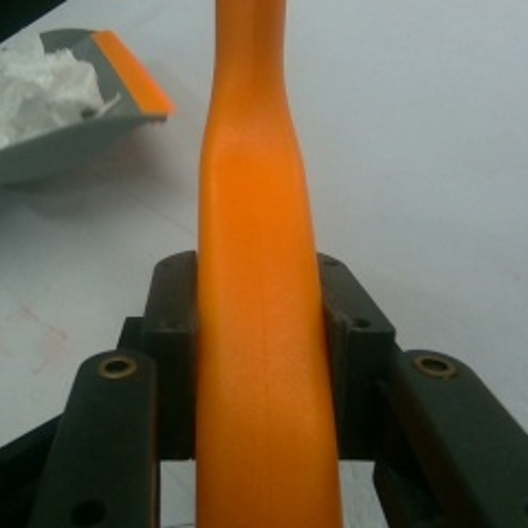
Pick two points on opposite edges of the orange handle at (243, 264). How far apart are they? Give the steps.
Actual span: about 2.2 cm
Opposite edges: (201, 264), (315, 264)
Span in the image = 315 - 201 = 114 px
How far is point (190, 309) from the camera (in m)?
0.084
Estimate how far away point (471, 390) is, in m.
0.066
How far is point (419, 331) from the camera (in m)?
0.192
